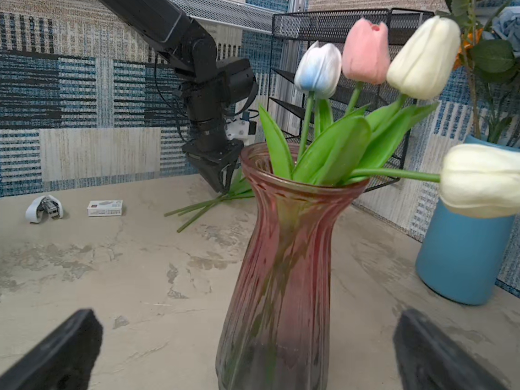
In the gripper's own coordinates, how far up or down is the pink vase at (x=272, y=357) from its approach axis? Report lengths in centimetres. 15.8 cm down
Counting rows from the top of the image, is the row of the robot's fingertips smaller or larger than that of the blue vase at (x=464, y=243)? Larger
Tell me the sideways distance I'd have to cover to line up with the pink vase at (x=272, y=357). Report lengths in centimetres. 2.2 cm to the right
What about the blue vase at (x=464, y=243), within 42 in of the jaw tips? Yes
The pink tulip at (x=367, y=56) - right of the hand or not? Yes
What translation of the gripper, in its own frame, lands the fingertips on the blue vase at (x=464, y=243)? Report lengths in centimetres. 29.9 cm to the right / 20.2 cm down / 25.9 cm forward
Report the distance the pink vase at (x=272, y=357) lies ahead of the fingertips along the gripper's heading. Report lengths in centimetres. 9.0 cm
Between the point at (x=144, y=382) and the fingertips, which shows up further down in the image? The point at (x=144, y=382)
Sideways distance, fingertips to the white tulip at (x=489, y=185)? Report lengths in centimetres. 12.2 cm to the right
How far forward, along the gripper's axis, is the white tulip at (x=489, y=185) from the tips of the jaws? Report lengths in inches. 2.7 in
